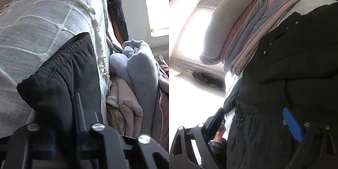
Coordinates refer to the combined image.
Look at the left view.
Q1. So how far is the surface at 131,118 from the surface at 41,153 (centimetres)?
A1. Straight line: 46.4 centimetres.

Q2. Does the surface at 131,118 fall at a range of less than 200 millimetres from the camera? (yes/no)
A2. No

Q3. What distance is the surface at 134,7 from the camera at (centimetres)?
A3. 196.5 centimetres.

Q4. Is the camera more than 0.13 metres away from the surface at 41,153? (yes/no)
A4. No

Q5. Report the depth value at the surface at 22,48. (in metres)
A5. Roughly 0.162 metres.

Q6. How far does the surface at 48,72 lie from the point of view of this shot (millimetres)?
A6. Its depth is about 114 millimetres.

